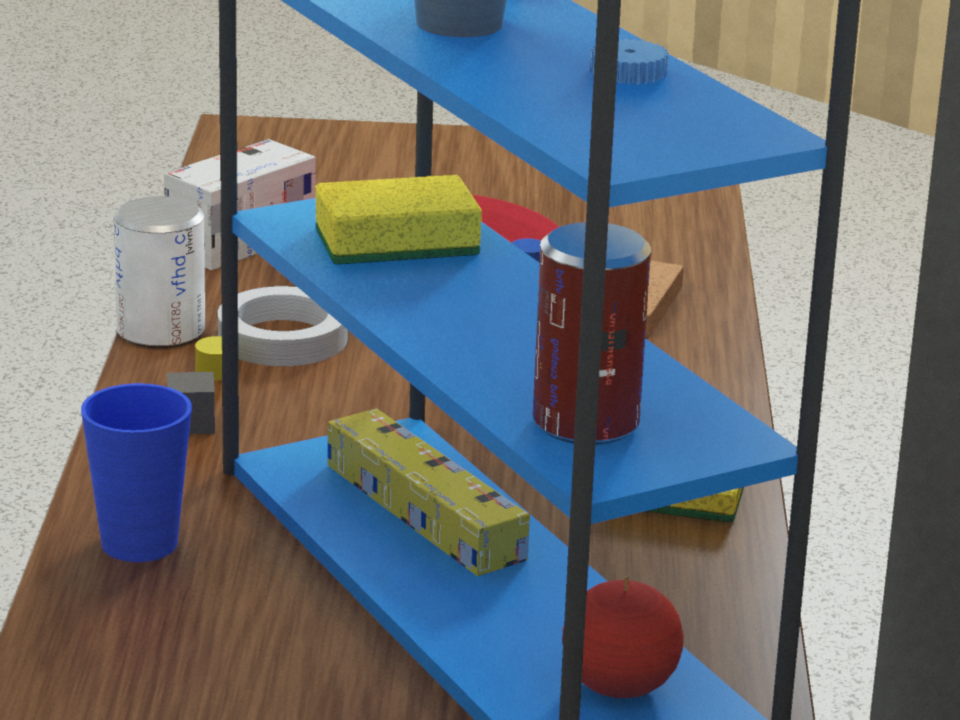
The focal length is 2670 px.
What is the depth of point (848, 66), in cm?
150.3
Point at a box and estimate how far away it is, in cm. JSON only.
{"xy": [429, 492], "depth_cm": 189.3}
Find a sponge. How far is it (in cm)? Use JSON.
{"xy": [397, 219], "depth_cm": 184.8}
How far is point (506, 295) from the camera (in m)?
1.814
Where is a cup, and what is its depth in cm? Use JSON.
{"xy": [137, 467], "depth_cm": 185.1}
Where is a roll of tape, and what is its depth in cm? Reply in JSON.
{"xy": [285, 342], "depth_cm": 218.4}
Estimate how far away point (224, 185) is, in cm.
191.7
